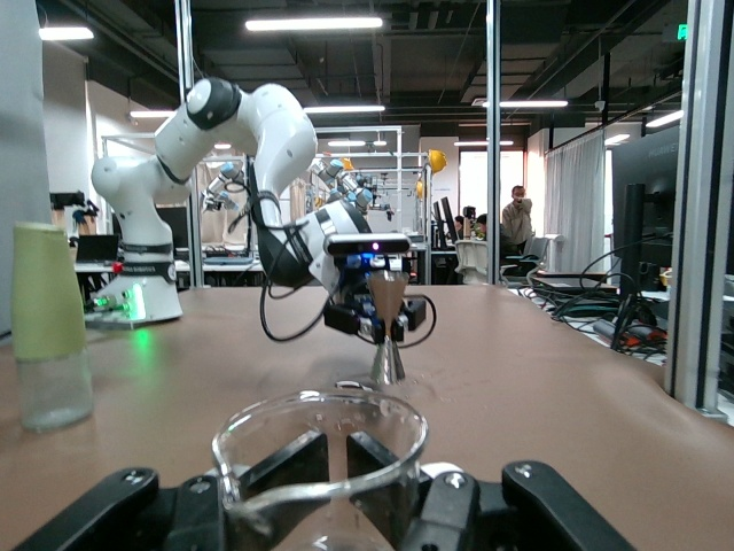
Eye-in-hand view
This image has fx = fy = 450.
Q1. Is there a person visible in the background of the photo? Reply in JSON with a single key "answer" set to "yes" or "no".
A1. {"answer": "yes"}

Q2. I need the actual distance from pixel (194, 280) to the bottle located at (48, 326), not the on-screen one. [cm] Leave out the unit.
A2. 129.9

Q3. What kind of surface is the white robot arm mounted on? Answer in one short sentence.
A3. It is mounted on a brown tabletop.

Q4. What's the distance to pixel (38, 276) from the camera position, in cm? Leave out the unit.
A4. 48.8

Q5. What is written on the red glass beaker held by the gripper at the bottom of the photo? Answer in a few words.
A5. The beaker is clear, not red, and no writing is visible.

